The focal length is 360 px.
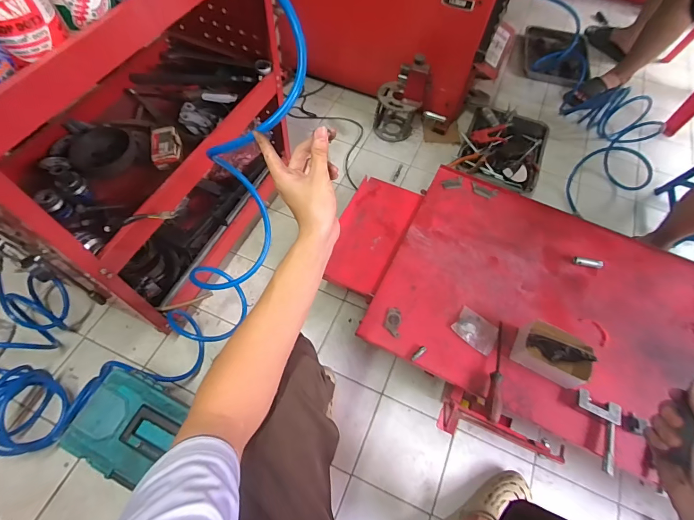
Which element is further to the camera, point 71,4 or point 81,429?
point 81,429

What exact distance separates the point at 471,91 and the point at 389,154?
42.3cm

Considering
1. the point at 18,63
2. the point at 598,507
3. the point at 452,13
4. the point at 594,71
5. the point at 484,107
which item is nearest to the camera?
the point at 18,63

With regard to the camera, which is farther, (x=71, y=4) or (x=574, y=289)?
(x=574, y=289)

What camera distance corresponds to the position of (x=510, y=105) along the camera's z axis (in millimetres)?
1404

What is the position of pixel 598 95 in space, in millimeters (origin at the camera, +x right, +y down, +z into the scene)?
(991, -650, 1418)

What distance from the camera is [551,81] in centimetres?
152.6

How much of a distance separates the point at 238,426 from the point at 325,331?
627 mm

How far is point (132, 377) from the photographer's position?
2.552ft

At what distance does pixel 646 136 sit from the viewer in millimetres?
1324

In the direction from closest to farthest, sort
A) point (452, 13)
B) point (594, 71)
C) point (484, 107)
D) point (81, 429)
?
1. point (81, 429)
2. point (452, 13)
3. point (484, 107)
4. point (594, 71)

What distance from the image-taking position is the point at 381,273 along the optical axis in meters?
0.89

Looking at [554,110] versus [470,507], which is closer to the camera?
[470,507]

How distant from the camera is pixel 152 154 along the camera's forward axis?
77.1cm

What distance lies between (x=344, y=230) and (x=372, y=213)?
0.339ft

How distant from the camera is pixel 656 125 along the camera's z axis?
1274mm

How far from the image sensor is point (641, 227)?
3.874 ft

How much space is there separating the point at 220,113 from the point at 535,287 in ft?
2.88

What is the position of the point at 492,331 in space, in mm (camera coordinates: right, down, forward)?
(337, 167, 834)

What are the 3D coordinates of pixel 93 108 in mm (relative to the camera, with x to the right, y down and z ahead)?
(-624, -373, 882)

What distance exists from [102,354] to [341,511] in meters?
0.72

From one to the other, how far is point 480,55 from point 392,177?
47.0cm

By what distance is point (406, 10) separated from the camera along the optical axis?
118.3 cm
